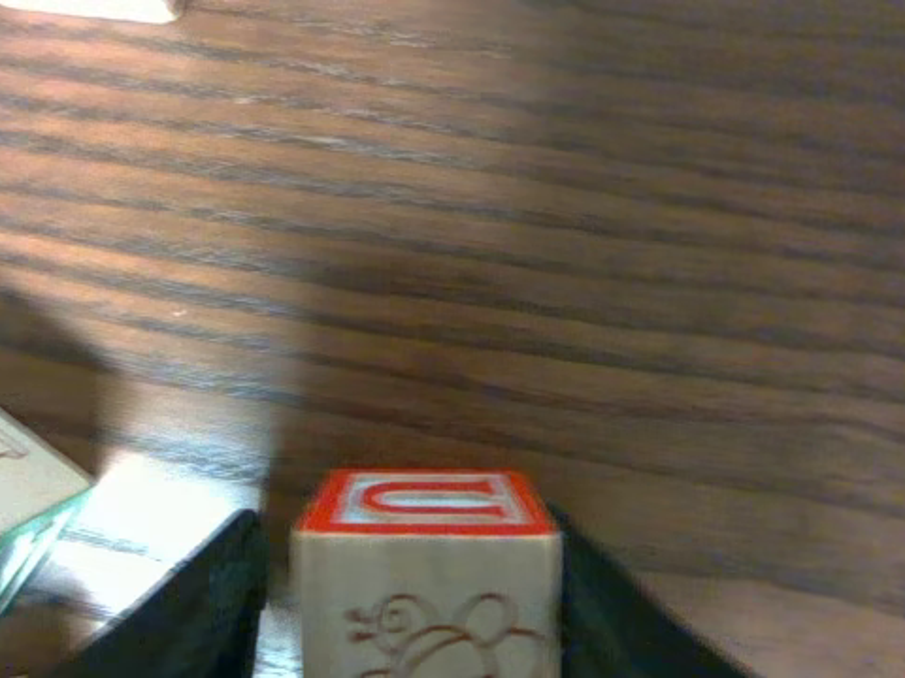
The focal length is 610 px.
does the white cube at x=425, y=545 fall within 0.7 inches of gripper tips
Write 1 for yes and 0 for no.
0
